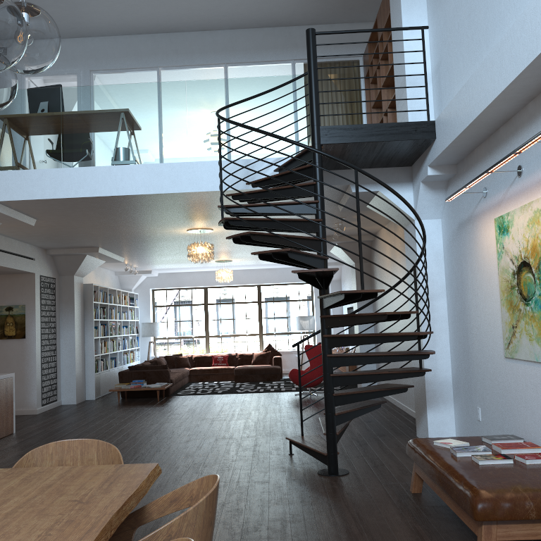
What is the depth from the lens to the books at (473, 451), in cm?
444.4
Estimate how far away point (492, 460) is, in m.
4.162
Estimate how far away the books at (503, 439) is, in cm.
479.2
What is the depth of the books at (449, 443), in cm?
476.3
